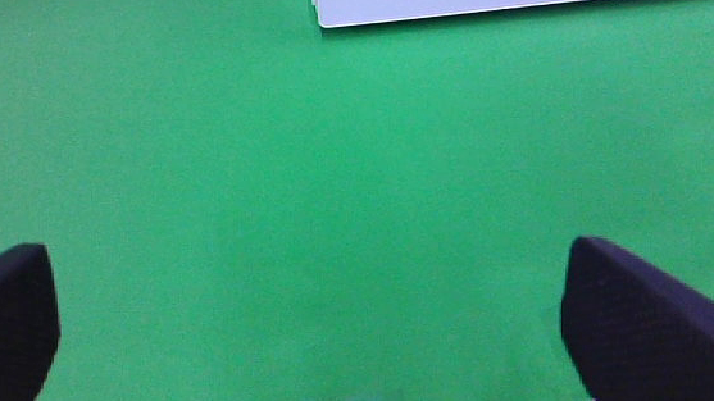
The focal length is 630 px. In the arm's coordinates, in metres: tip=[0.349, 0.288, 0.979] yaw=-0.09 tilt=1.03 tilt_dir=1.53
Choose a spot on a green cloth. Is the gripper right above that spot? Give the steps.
Green cloth: pixel (308, 227)
Where the gripper would land: below the image
Offset right in the image ≈ -0.018 m
Offset up in the image ≈ 0.159 m
Image right, in the arm's axes = (cos(yaw), sin(yaw)) = (cos(-0.09), sin(-0.09)) = (0.996, -0.090)
Image up, in the arm's axes = (-sin(yaw), cos(yaw)) = (0.090, 0.996)
Move = offset right × image right + offset up × image up = -0.018 × (0.996, -0.090) + 0.159 × (0.090, 0.996) = (-0.004, 0.160) m
Goal = tip + move = (0.349, 0.288) + (-0.004, 0.160) = (0.345, 0.448) m
Distance to move = √((-0.004)² + 0.160²) = 0.160 m
Lined up (within 0.02 m)? 0.160 ≥ 0.02, so no
